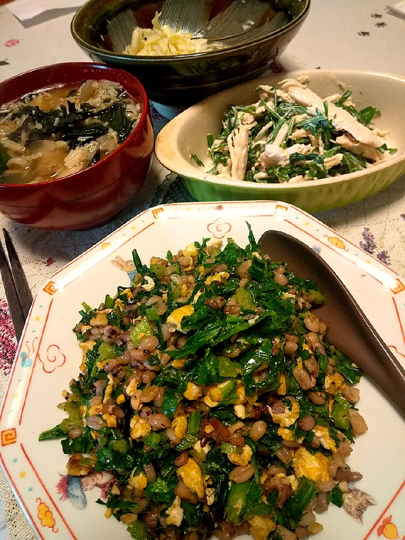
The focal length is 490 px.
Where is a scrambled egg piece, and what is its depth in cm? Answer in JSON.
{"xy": [310, 465], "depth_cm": 25.9}
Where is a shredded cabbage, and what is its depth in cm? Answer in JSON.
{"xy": [166, 41], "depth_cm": 43.6}
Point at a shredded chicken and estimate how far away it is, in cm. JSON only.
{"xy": [333, 113], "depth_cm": 39.2}
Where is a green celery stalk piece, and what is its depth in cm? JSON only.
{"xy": [236, 501], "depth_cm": 24.9}
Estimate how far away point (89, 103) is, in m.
0.382
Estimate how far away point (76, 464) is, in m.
0.262
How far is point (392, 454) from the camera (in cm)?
25.4
